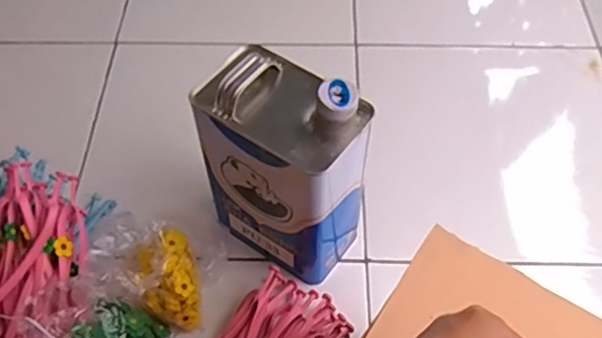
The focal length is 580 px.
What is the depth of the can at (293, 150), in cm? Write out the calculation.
Opposite edges: (281, 56), (281, 267)
Real size ≈ 24.0 cm
Apparent size = 267 - 56 = 211 px
Distance = focal length × real size / apparent size = 580 × 24.0 / 211 = 66.0 cm
